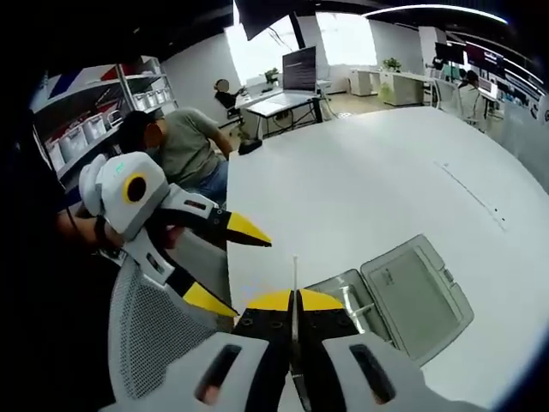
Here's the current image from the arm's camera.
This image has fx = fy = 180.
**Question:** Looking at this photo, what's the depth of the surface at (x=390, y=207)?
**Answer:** Around 0.321 m.

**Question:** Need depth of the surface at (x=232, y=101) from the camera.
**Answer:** The camera is 3.184 m from the surface at (x=232, y=101).

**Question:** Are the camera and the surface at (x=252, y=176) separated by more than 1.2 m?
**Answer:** no

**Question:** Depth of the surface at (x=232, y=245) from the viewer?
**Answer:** Around 0.350 m.

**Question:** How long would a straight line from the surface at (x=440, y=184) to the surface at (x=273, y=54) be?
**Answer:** Looks like 4.409 m.

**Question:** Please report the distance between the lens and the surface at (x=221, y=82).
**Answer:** Roughly 2.896 m.

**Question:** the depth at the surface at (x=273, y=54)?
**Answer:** Roughly 2.983 m from the viewpoint.

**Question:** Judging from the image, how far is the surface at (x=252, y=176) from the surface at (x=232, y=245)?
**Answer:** About 0.241 m, straight-line.

